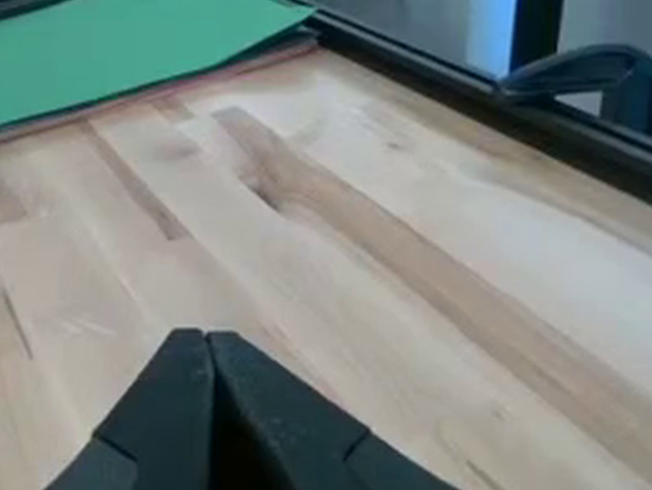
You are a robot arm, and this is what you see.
Given pixel (x=183, y=356) and pixel (x=405, y=468), return the one closer to the camera.
[A] pixel (x=405, y=468) [B] pixel (x=183, y=356)
Answer:
A
how far is pixel (x=405, y=468) from pixel (x=595, y=123) in real life
[A] 1.083 metres [B] 0.652 metres [C] 0.393 metres [D] 1.798 metres
Answer:
C
Which sits further from the lens, pixel (x=258, y=411) or pixel (x=408, y=348)?
[A] pixel (x=258, y=411) [B] pixel (x=408, y=348)
Answer:
B
